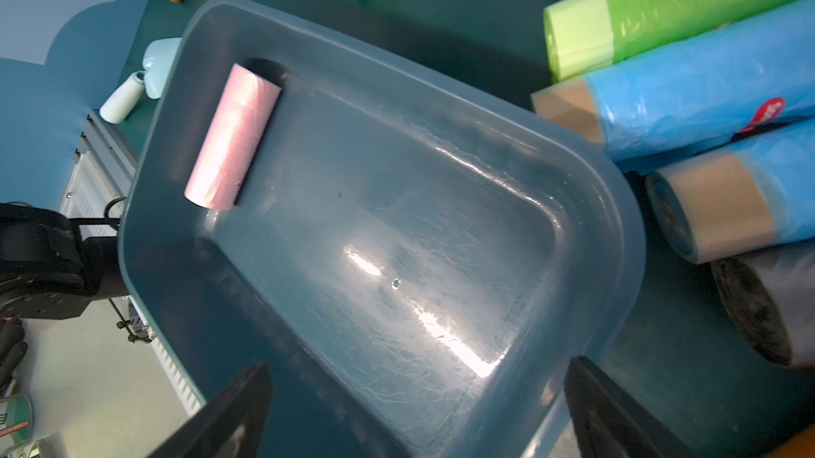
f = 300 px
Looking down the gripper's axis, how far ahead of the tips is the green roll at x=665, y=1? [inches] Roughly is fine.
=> 4
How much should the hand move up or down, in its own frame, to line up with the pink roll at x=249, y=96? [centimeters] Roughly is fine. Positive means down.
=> -6
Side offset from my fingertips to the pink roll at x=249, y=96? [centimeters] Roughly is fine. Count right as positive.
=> -14
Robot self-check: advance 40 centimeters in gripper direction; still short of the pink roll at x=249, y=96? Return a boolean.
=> False
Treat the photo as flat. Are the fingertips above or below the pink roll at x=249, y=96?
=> Below
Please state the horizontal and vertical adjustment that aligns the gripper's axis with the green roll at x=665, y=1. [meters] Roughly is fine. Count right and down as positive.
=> (+0.12, -0.11)
